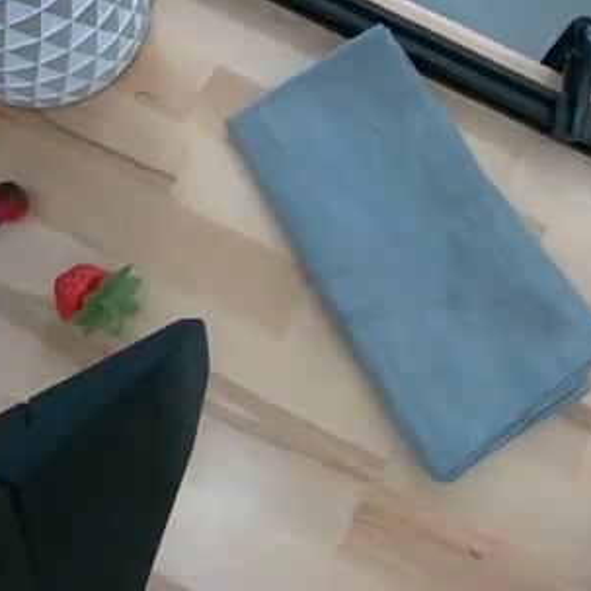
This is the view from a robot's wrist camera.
[request] What distance separates the small strawberry at x=80, y=295 from the camera? Round it. Tell me briefly.
[reply] Approximately 13 inches.
[request] Give the depth of the cherry at x=2, y=201 relative to the camera. Round it. Tell me briefly.
[reply] Roughly 14 inches.
[request] The folded grey cloth at x=412, y=289: how wide? Round it. Tell me briefly.
[reply] Around 5 inches across.
[request] longest dimension the folded grey cloth at x=412, y=289
Round it. Tell me briefly.
[reply] My estimate is 9 inches.
[request] Need depth of the folded grey cloth at x=412, y=289 from the camera. Round it. Tell me briefly.
[reply] It's about 14 inches away.
